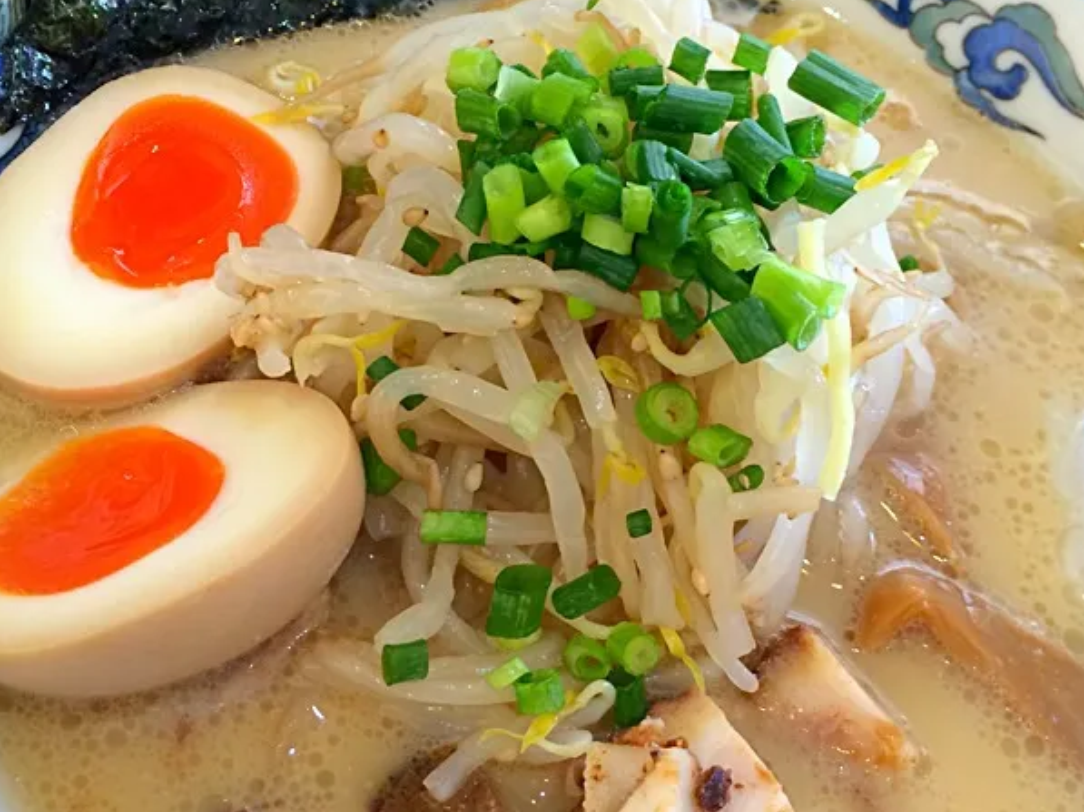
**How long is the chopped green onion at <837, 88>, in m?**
0.012 m.

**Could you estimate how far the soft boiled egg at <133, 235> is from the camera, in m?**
Roughly 0.270 m from the viewpoint.

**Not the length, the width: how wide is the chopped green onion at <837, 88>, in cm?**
roughly 0.6 cm

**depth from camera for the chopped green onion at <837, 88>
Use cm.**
The chopped green onion at <837, 88> sits about 26.7 cm away.

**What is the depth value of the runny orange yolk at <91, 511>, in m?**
About 0.246 m from the camera.

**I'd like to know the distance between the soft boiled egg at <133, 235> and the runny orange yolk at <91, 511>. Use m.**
It comes to 0.043 m.

